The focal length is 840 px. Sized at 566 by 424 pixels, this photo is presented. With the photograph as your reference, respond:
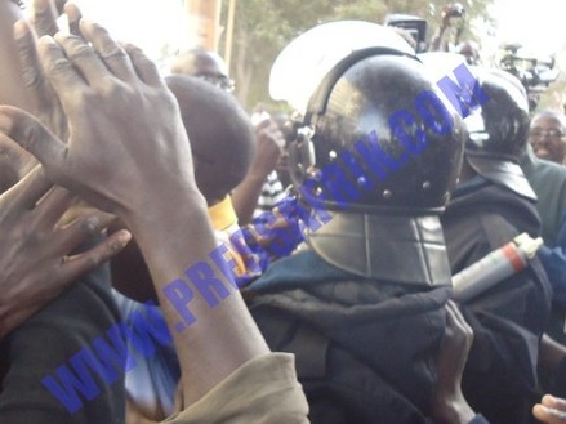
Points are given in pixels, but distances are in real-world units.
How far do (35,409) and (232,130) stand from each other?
1.60 metres

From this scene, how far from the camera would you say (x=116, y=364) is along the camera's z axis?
4.65 ft

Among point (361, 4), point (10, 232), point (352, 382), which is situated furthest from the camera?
point (361, 4)

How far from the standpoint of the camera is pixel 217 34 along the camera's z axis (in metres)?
11.3

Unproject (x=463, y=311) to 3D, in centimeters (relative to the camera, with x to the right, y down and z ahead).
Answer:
(54, 30, 252)

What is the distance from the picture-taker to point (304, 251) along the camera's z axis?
2.15m

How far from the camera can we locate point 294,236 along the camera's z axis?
324cm

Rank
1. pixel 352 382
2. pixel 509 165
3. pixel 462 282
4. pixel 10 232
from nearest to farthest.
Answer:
pixel 10 232 → pixel 352 382 → pixel 462 282 → pixel 509 165

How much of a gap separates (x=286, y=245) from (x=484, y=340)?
3.25ft

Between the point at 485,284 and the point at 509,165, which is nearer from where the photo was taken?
the point at 485,284

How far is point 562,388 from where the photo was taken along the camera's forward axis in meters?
2.99

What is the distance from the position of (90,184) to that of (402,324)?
1.08 meters

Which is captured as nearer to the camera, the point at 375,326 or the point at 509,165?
the point at 375,326

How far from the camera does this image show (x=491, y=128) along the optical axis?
3419mm

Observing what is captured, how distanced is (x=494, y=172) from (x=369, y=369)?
61.7 inches

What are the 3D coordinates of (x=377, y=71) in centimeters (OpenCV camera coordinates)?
(24, -36, 219)

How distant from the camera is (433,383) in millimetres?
2011

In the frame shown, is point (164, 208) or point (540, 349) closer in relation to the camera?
point (164, 208)

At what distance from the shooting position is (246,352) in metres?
1.03

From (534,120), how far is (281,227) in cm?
451

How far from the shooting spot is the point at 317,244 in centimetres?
211

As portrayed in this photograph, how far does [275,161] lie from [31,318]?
11.3ft

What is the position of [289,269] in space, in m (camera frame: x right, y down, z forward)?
(0.02, 0.14, 2.08)
